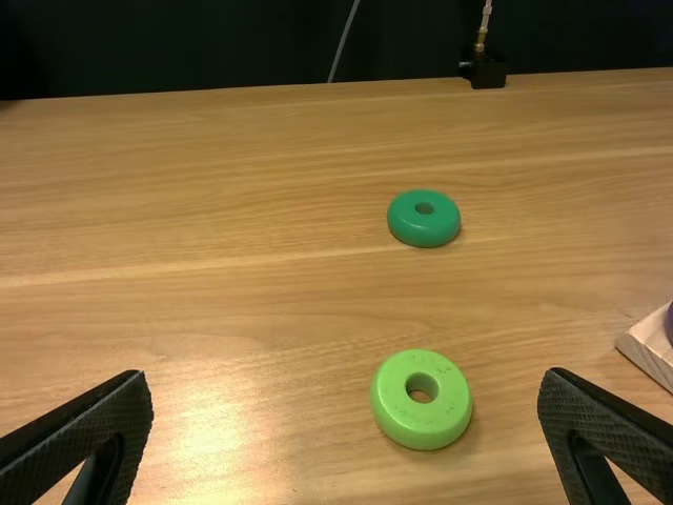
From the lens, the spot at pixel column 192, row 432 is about 8.4 inches away.
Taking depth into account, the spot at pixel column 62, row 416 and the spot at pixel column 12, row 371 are 9.1 inches apart.
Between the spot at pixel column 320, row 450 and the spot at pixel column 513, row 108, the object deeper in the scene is the spot at pixel column 513, row 108.
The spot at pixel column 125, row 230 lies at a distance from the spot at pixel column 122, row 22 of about 13.1 inches.
